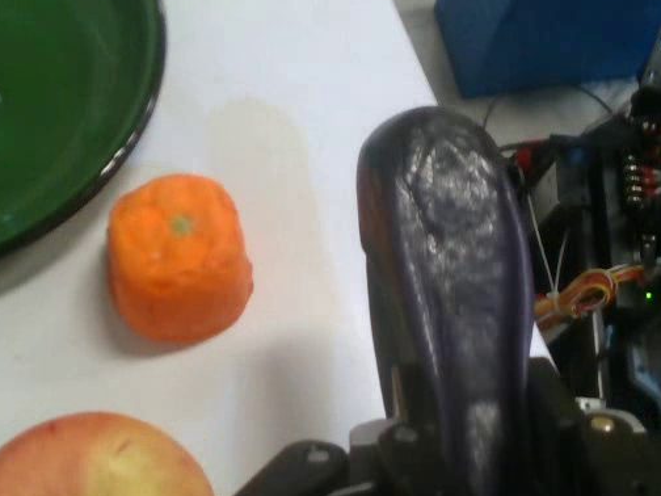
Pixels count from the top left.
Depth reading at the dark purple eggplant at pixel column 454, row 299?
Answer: 6.8 inches.
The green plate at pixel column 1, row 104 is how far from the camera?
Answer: 14.0 inches.
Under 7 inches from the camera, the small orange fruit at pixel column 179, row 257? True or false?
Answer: False.
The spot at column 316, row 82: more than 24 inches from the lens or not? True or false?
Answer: False.
